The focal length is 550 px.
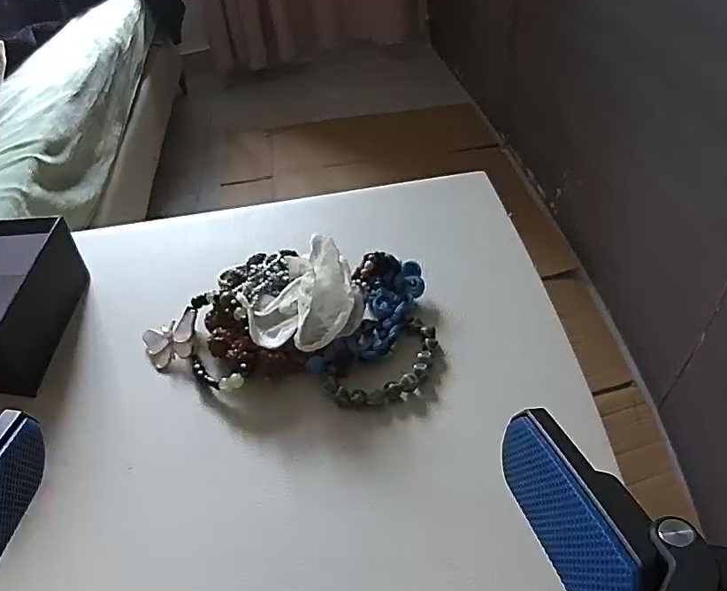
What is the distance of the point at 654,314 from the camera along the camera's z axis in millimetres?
738

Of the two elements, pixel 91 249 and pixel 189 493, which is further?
pixel 91 249

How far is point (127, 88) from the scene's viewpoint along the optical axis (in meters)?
0.939

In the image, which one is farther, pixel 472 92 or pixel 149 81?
pixel 472 92

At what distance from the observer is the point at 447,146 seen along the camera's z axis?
1273 millimetres

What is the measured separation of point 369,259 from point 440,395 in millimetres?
93

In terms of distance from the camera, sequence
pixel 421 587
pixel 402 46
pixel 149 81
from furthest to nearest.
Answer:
pixel 402 46, pixel 149 81, pixel 421 587

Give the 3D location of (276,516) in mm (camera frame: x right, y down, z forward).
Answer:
(-39, 108, 247)

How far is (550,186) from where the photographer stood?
1.047 meters

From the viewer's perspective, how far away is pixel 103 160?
786 millimetres

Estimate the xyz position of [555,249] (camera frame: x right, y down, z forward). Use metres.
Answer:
(0.372, -0.082, 1.001)

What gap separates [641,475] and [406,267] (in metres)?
0.581

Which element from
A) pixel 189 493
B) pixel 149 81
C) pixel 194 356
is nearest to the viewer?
pixel 189 493

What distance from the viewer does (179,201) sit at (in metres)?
1.191

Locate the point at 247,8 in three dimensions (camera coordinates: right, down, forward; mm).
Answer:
(-319, -845, 1419)

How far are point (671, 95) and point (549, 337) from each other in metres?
0.506

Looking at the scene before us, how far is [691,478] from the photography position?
64.7 centimetres

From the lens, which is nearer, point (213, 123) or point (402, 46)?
point (213, 123)

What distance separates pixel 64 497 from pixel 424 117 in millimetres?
1309

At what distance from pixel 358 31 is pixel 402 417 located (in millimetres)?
1595

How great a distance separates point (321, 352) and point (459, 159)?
1020mm

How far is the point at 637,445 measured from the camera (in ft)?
2.342

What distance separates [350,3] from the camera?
5.000 ft
